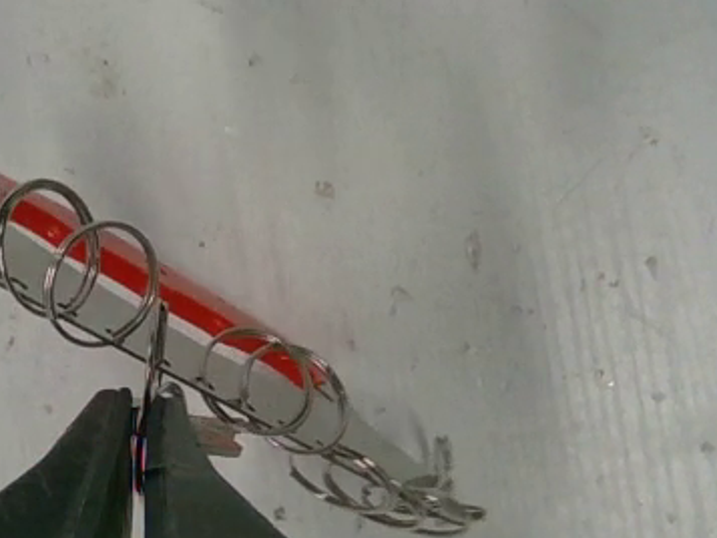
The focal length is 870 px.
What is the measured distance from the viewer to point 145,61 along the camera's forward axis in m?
0.26

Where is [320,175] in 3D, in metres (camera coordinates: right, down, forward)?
(-0.012, -0.027, 0.256)

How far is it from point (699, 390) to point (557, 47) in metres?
0.10

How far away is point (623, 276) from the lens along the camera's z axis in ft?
0.83

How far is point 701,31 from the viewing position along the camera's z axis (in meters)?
0.26

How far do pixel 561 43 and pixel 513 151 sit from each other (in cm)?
3.2

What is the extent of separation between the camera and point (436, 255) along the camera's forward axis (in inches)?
10.01

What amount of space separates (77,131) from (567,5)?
0.472 ft

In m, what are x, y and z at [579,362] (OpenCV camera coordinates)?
(0.058, 0.026, 0.252)

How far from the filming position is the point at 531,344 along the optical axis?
252mm

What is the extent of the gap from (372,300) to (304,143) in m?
0.05

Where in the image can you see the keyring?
(153, 348)

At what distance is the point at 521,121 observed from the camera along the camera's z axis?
0.26 metres

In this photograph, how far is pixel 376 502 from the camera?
0.25 meters

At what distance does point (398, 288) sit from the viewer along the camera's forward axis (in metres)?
0.25
